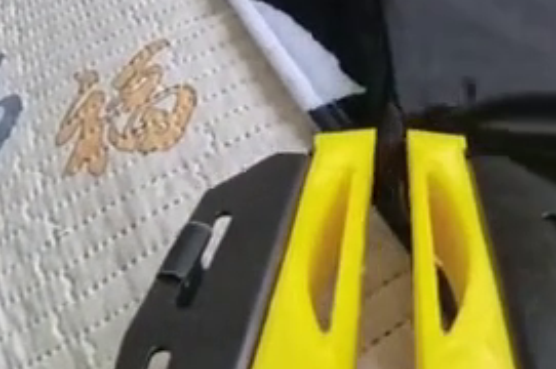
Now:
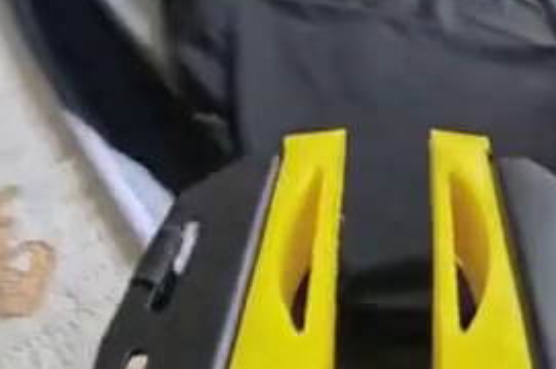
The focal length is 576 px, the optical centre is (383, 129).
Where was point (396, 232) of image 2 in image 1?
[543, 64]
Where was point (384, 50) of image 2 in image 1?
out of view
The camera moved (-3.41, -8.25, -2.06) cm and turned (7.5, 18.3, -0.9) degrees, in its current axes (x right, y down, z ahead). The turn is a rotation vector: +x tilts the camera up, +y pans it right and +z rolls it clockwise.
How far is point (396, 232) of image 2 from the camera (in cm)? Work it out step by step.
Same point in image 1: (543, 64)
Lens distortion: small
Corrected for the turn = (543, 64) rotated by (-7.5, -18.3, 0.9) degrees = (355, 142)
Shift in y = 142 − 232 = -90 px
Pixels from centre = 142 − 129 = 13 px
Depth = (focal length × move down − pixels from centre × move ahead) ÷ shift = (576 × (-8.25) − 13 × (-2.06)) ÷ (-90) = (-4752 − (-26.78)) ÷ (-90) = -4725.22 ÷ (-90) = 52.5 cm
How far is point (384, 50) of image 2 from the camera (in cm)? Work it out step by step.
Same point in image 1: out of view, so can't triangulate
Estimated depth ≈ 71.0 cm
